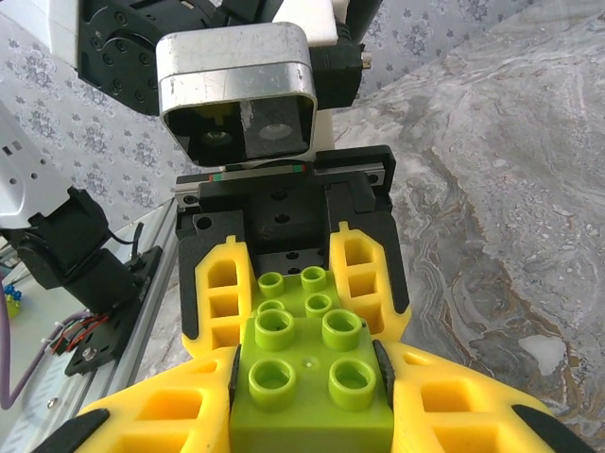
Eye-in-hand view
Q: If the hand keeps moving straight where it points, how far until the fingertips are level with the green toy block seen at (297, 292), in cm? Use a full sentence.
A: The fingertips would draw even with the green toy block seen at (297, 292) after a forward move of 4.3 centimeters.
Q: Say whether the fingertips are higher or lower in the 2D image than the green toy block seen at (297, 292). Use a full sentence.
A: The fingertips are lower in the 2D image.
